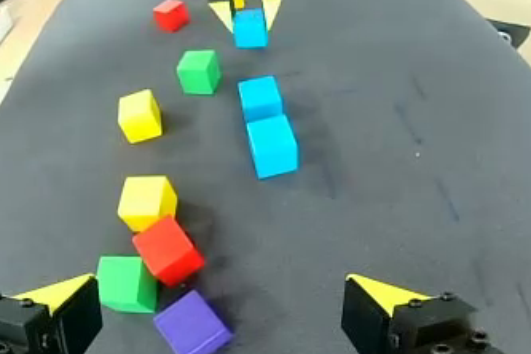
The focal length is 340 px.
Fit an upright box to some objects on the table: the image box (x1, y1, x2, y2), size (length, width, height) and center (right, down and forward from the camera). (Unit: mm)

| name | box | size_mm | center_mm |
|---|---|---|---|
| red cube | [132, 215, 204, 285] | [32, 30, 30] | [-59, 50, 204] |

